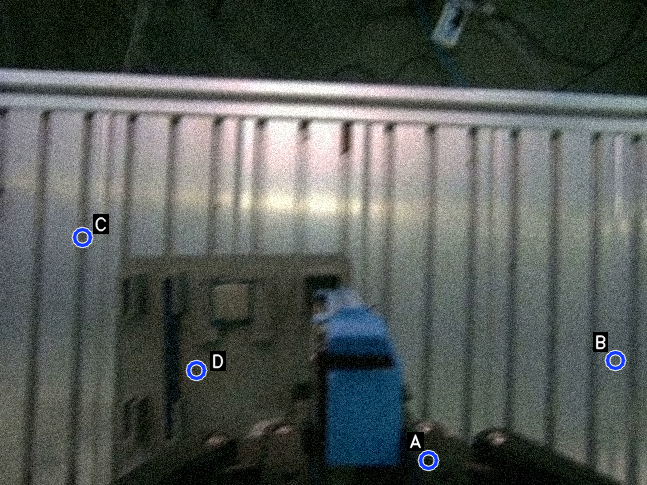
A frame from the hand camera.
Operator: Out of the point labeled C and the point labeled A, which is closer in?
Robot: point labeled A
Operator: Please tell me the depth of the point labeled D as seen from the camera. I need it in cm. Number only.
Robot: 35.7
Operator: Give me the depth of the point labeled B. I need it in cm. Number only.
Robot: 37.6
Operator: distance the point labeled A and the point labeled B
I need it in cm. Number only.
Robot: 38.3
